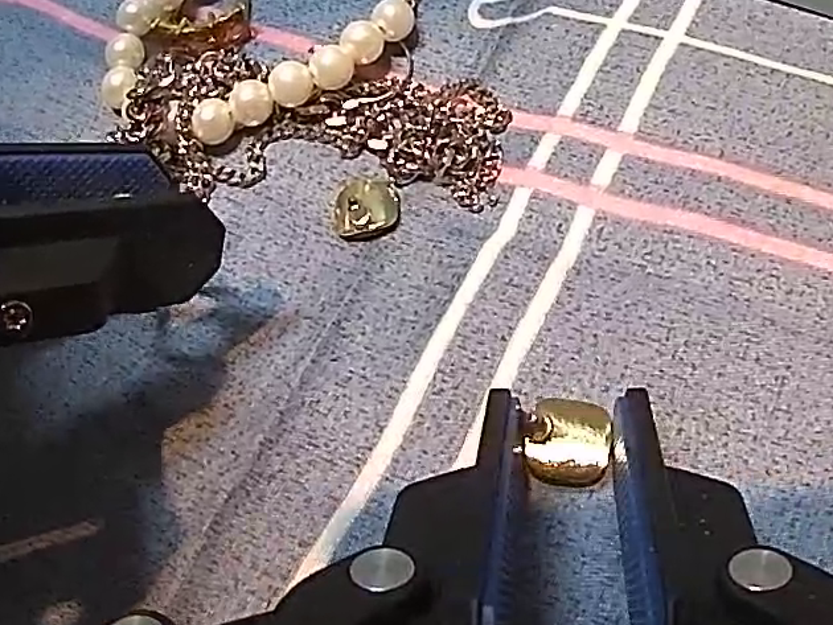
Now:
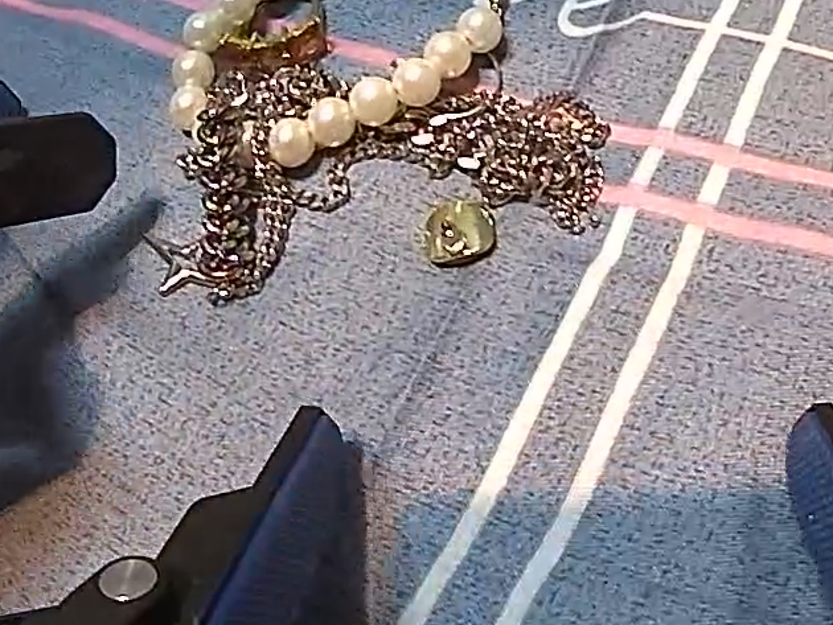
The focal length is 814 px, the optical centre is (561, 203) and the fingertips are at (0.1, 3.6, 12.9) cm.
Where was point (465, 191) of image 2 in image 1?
[373, 171]
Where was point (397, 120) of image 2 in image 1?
[312, 103]
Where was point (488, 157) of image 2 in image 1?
[395, 139]
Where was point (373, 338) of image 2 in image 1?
[283, 305]
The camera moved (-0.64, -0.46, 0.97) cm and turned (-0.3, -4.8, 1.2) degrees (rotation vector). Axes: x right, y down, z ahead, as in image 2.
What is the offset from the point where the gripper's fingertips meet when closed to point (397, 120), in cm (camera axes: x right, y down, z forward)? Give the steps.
In image 1: (312, 103)
Lens distortion: too large to triangulate
Depth ≈ 16.3 cm
Right of the camera = (x - centre x) * depth / focal length = (397 - 561) * 16.3 / 814 = -3.3 cm
Down from the camera = (y - centre y) * depth / focal length = (120 - 203) * 16.3 / 814 = -1.7 cm
From the fingertips = (right, down, depth) - fingertips = (-3.3, -1.7, 16.3) - (0.1, 3.6, 12.9) = (-3.4, -5.3, 3.4) cm
Between the fingers? no
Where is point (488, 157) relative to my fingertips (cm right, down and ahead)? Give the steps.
In image 1: (395, 139)
Lens distortion: too large to triangulate
Depth ≈ 15.9 cm
Right of the camera = (x - centre x) * depth / focal length = (488 - 561) * 15.9 / 814 = -1.4 cm
Down from the camera = (y - centre y) * depth / focal length = (157 - 203) * 15.9 / 814 = -0.9 cm
From the fingertips = (right, down, depth) - fingertips = (-1.4, -0.9, 15.9) - (0.1, 3.6, 12.9) = (-1.5, -4.5, 3.0) cm
Between the fingers? no
